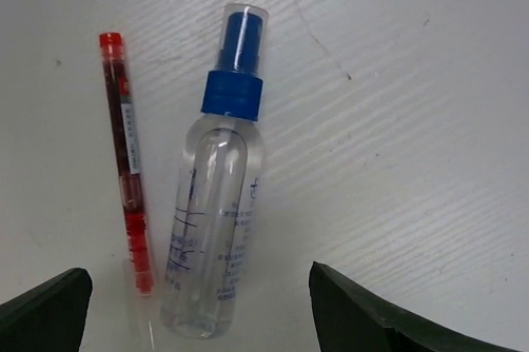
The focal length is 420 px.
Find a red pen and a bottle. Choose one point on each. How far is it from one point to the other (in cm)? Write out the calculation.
Red pen: at (119, 97), depth: about 17.4 cm
Bottle: at (224, 147), depth: about 15.6 cm
Gap across the image: about 5.0 cm
Depth gap = 17.4 - 15.6 = 1.8 cm
Distance = sqrt(gap across the image^2 + depth gap^2) = sqrt(5.0^2 + 1.8^2) = 5.3 cm
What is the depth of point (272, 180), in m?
0.185
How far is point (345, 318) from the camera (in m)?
0.109
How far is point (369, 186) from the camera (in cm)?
18.4
